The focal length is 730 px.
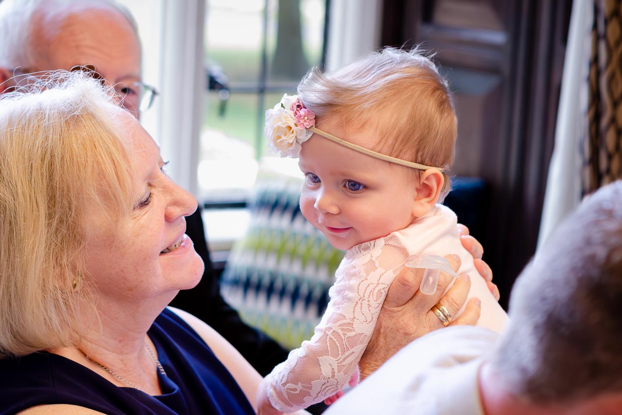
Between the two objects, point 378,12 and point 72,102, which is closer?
point 72,102

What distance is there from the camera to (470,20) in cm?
346

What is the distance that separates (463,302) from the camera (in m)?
1.40

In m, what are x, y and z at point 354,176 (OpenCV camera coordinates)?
(0.08, -0.06, 1.42)

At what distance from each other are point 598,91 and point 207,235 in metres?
1.96

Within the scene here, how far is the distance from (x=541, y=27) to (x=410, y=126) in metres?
1.91

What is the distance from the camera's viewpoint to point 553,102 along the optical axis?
303 cm

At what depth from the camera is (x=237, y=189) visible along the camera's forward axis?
4.03 metres

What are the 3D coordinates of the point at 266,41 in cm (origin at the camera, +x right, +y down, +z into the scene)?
(-24, -88, 391)

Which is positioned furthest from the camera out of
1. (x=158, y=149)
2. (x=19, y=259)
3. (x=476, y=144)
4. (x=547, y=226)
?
(x=476, y=144)

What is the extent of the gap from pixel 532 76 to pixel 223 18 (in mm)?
1589

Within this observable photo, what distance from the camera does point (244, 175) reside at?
13.3ft

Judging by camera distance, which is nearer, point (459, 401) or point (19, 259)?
point (459, 401)

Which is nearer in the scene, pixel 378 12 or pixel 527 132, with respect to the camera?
pixel 527 132

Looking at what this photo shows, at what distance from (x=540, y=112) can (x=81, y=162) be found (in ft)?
7.50

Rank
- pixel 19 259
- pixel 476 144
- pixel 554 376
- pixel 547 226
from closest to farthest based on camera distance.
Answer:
pixel 554 376 < pixel 19 259 < pixel 547 226 < pixel 476 144

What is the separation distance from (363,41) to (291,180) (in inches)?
41.4

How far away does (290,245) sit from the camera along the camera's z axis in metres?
3.26

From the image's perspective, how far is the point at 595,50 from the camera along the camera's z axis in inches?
108

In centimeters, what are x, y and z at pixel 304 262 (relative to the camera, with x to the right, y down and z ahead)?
(-3, 25, 324)

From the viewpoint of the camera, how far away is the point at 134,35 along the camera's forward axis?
2.30 m

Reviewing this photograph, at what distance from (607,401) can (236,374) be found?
3.98 ft

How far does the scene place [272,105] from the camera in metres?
3.89
